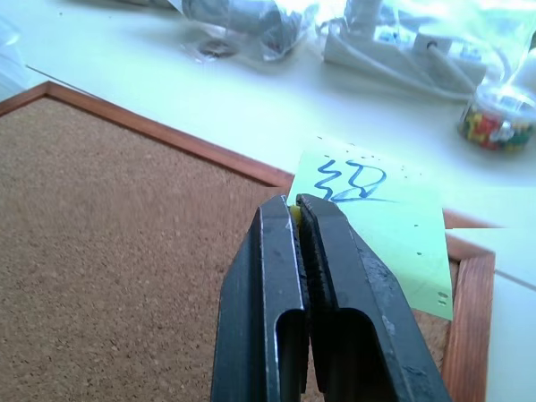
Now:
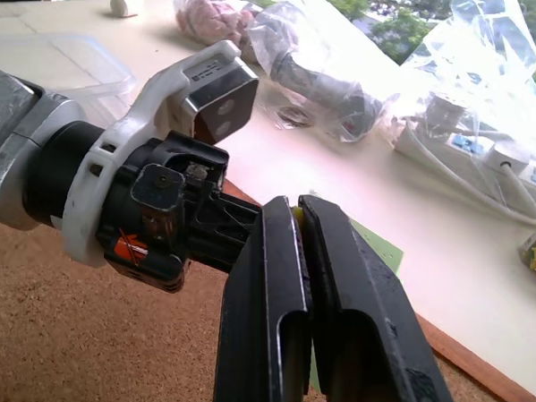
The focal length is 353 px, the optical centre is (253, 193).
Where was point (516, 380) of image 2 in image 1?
[459, 233]
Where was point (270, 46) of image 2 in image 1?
out of view
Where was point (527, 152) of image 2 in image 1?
[451, 30]
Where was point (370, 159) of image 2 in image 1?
[300, 73]
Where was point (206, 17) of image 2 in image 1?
out of view
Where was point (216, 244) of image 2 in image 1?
moved
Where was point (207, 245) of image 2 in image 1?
moved
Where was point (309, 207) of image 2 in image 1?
on the gripper
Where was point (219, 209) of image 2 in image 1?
moved
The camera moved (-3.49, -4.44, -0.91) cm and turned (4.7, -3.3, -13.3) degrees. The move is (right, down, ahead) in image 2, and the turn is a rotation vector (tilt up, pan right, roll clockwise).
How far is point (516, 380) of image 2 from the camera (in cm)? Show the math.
In image 1: (459, 233)
Lens distortion: small
With the camera's turn undone = (459, 233) rotated by (-4.7, 3.3, 13.3) degrees = (472, 316)
Shift in y = 316 - 380 = -64 px
Pixels from centre = 316 - 193 = 123 px
Depth = (focal length * move down - pixels from centre * move ahead) / shift = (353 * (-4.44) - 123 * (-0.91)) / (-64) = (-1567.32 - (-111.93)) / (-64) = -1455.39 / (-64) = 22.7 cm
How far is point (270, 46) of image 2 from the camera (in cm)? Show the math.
In image 1: out of view, so can't triangulate
Depth by eye ≈ 43.6 cm
